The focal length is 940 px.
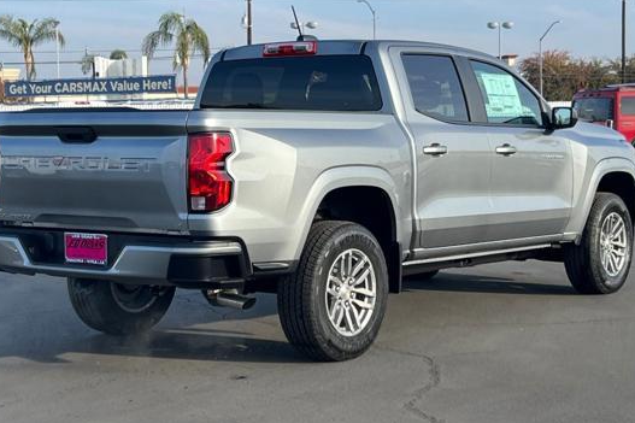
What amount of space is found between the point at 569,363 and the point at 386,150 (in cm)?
178

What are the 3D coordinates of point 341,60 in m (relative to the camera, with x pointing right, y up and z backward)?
(0.17, 1.07, -6.62)

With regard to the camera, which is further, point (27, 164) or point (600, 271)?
point (600, 271)

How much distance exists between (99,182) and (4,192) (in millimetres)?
829

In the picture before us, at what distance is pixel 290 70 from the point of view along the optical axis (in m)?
6.93

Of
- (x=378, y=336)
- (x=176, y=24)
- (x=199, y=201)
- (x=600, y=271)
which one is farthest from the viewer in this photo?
(x=176, y=24)

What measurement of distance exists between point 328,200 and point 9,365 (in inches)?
91.9

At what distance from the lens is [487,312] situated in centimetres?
744

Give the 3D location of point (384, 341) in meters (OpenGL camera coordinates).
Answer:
(0.47, -0.90, -6.49)

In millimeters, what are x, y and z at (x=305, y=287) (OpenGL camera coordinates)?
(-71, -444, -5486)

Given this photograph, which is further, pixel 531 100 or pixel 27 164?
pixel 531 100

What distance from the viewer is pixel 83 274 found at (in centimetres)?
544

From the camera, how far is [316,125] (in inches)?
221

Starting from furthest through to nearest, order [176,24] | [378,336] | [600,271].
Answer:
[176,24] → [600,271] → [378,336]

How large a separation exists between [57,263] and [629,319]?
4269 mm

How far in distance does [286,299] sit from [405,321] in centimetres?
182

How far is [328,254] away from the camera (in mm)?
5588

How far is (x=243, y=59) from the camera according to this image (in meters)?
7.23

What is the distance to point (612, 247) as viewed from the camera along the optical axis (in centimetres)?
819

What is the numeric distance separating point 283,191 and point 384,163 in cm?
93

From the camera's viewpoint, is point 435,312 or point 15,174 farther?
point 435,312

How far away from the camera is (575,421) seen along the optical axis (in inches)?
191

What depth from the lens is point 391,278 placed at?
249 inches
